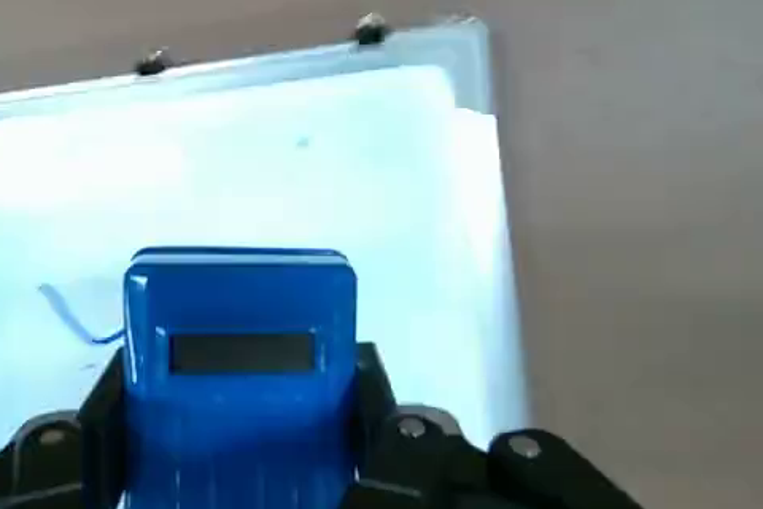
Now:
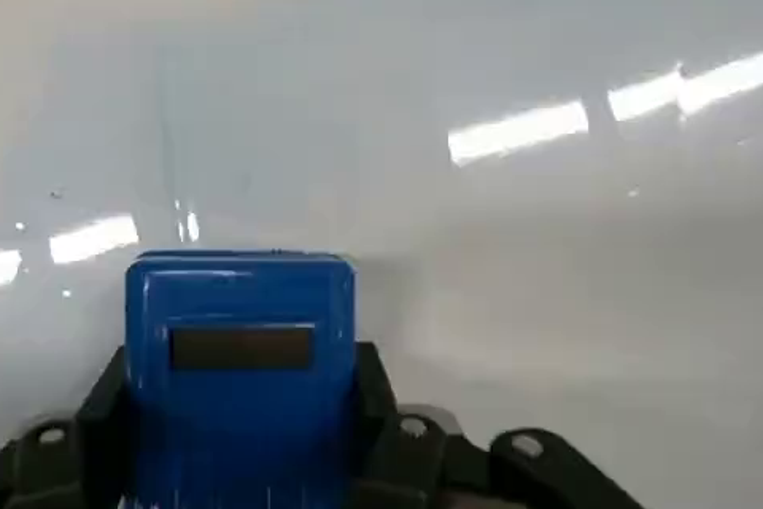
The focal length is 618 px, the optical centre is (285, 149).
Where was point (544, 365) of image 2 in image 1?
hidden
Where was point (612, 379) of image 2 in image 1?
hidden
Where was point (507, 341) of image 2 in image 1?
hidden
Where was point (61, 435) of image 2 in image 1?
on the gripper
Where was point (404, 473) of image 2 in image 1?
on the gripper
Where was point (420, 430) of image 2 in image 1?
on the gripper
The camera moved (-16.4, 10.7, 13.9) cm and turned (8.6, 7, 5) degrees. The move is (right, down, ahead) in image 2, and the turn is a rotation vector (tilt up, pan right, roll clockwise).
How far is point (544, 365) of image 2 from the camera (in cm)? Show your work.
Match in image 1: hidden, so can't triangulate
Estimated depth ≈ 15.8 cm
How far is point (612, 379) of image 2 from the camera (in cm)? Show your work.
Match in image 1: hidden, so can't triangulate
Estimated depth ≈ 15.7 cm
